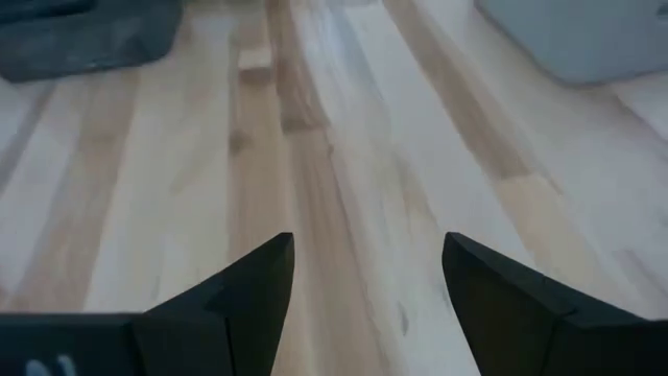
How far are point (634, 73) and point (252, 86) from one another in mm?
317

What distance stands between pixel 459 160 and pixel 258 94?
0.600 ft

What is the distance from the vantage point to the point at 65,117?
310mm

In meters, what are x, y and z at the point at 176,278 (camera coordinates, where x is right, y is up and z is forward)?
(-0.098, -0.053, 0.205)

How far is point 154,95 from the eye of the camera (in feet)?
1.04

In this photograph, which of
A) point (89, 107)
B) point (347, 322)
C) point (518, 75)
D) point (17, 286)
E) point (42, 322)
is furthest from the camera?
point (89, 107)

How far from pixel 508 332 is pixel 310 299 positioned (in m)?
0.13

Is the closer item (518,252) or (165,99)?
(518,252)

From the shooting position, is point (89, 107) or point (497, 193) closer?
point (497, 193)

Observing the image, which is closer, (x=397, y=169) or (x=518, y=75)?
(x=397, y=169)

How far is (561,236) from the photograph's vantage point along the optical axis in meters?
0.20

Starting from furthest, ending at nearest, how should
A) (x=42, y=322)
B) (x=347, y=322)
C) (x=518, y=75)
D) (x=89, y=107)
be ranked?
(x=89, y=107) > (x=518, y=75) > (x=347, y=322) > (x=42, y=322)

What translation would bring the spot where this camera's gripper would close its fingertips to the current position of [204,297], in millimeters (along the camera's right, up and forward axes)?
(-36, -1, -46)

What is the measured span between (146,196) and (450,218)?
0.699ft

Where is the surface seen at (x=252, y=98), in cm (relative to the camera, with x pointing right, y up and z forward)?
(-7.7, 8.2, 30.3)

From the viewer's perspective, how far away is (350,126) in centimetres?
27.0

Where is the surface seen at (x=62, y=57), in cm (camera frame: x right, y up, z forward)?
(-27.0, 13.0, 32.8)

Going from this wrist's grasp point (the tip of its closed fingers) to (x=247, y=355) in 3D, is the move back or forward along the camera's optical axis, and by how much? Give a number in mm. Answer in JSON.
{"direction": "back", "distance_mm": 43}

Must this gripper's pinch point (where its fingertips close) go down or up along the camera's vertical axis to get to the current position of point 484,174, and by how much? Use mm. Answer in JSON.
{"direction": "up", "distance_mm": 29}

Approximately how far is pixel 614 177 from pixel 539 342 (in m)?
0.22

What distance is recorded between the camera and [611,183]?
219 mm

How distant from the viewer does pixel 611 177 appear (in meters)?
0.22

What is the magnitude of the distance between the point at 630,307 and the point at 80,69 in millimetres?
481

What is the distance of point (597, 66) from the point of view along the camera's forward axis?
0.25m

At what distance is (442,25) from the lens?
0.35 metres

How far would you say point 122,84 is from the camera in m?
0.34

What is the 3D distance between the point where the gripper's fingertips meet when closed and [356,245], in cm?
10.0
